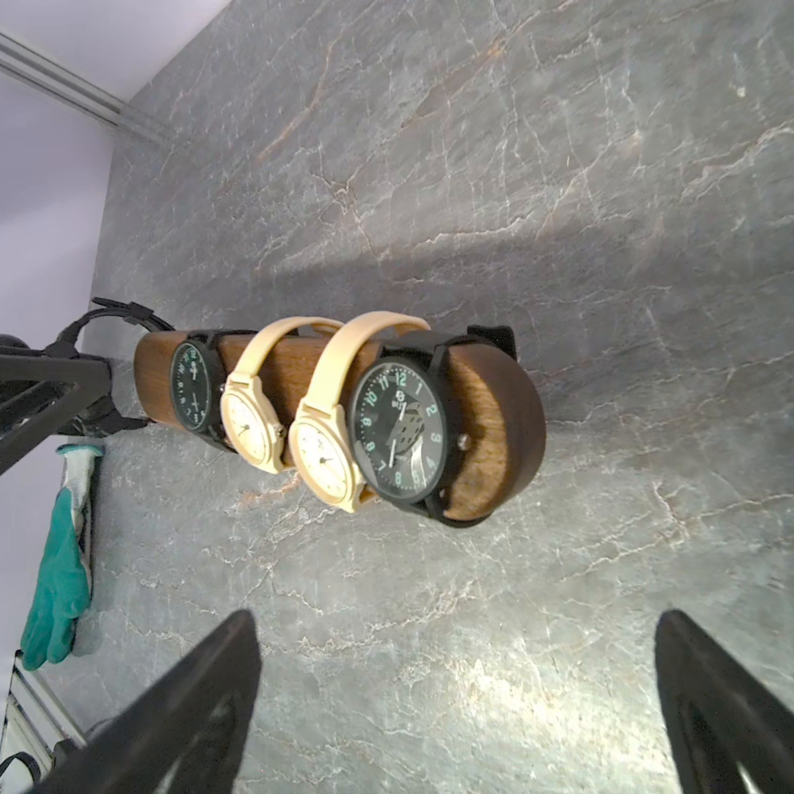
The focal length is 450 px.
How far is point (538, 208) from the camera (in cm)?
21.5
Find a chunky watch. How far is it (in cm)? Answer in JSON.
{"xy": [319, 431], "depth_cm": 14.7}
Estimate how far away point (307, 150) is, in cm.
33.7
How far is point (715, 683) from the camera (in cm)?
7.4
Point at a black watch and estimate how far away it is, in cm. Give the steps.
Location: (196, 378)
Edge pixels: (197, 435), (215, 330)
Size in the image = √((215 - 197)² + (435 - 330)²) = 107 px
True size ≈ 4.6 cm
Depth = focal length × true size / size in the image = 450 × 4.6 / 107 = 19.3 cm
